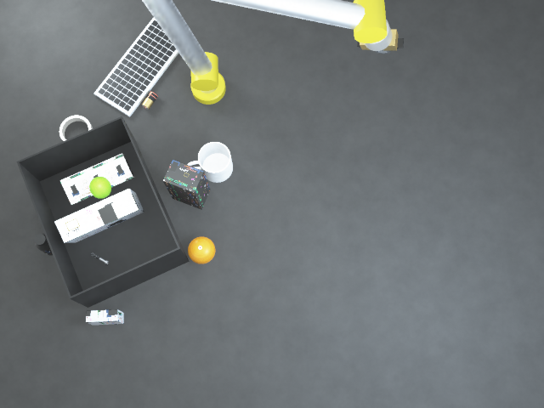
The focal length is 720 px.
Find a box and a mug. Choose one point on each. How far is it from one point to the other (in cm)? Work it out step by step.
Box: at (104, 317), depth: about 187.7 cm
Mug: at (214, 161), depth: about 205.8 cm
Difference across the image: about 49.8 cm
Depth difference = 205.8 - 187.7 = 18.1 cm
Distance = sqrt(difference across the image^2 + depth difference^2) = sqrt(49.8^2 + 18.1^2) = 53.0 cm
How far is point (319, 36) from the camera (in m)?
2.164
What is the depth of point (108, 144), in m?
2.030
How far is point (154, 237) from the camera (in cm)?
200.3
